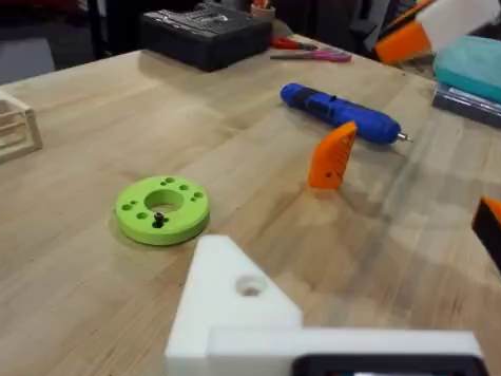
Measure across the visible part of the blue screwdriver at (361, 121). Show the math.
Physical span ≈ 22.2 cm
Edge pixels: (283, 88), (409, 141)
Span in the image = √((409 − 283)² + (141 − 88)²) = 137 px
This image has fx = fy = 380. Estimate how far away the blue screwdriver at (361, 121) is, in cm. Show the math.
Distance = focal length × physical span / span in the image = 380 × 22.2 / 137 = 61.6 cm
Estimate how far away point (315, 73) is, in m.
0.81
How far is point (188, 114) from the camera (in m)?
0.57
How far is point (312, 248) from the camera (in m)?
0.40
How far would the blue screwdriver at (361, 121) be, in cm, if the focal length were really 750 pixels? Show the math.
Distance = focal length × physical span / span in the image = 750 × 22.2 / 137 = 121.5 cm
